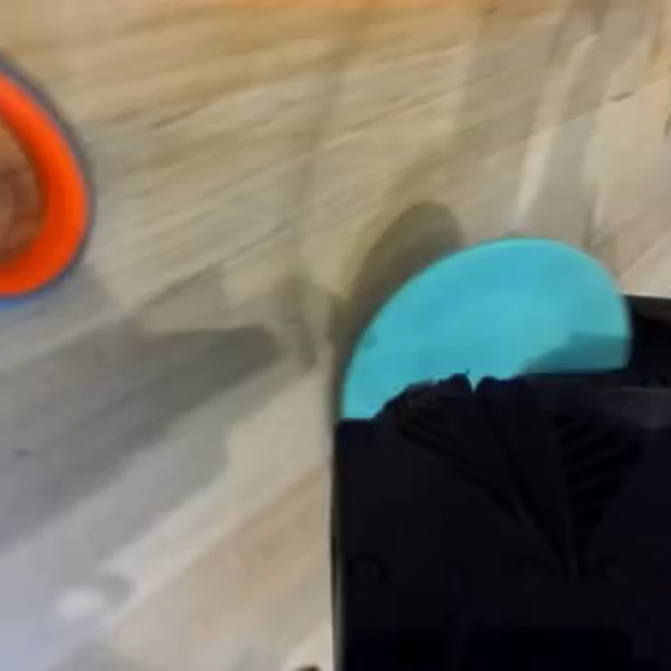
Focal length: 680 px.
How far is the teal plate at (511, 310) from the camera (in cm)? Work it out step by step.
Physical size ≈ 9.9 cm
Edges: (358, 344), (617, 292)
Size in pixels = √((617 - 358)² + (344 - 292)²) = 264 px
Depth = focal length × physical size / size in pixels = 680 × 9.9 / 264 = 25.5 cm
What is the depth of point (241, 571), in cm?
24.0
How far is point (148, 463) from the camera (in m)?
0.189
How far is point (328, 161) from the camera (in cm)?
20.7
